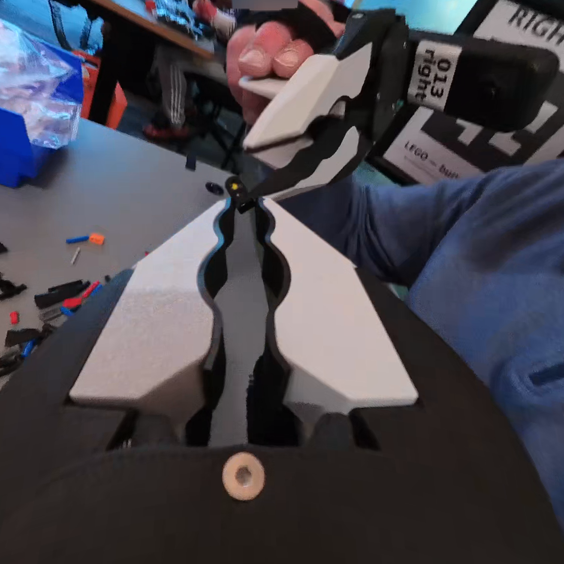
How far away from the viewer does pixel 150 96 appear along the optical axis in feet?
7.628

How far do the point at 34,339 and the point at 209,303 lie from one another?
0.272 meters

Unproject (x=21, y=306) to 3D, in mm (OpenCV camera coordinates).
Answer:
(-233, 20, 289)

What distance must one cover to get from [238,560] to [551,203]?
1.482ft

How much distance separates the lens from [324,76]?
15.5 centimetres

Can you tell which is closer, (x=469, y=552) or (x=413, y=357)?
(x=469, y=552)

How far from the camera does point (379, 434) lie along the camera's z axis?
0.209 feet

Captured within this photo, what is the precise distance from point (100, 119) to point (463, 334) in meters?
1.742

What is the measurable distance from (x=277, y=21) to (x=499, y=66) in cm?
12.7

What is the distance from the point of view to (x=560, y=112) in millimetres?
480

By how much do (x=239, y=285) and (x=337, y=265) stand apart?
367 mm

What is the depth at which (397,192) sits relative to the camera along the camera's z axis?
0.493 metres

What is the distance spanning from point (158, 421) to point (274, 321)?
0.032 metres

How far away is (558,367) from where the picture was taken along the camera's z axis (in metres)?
0.317

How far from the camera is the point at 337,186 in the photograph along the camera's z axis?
443 millimetres

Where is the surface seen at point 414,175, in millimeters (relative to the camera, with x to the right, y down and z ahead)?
(226, -190, 609)

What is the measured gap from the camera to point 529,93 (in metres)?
0.192

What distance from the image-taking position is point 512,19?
1.529 feet

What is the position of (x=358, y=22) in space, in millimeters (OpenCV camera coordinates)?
(38, -133, 165)
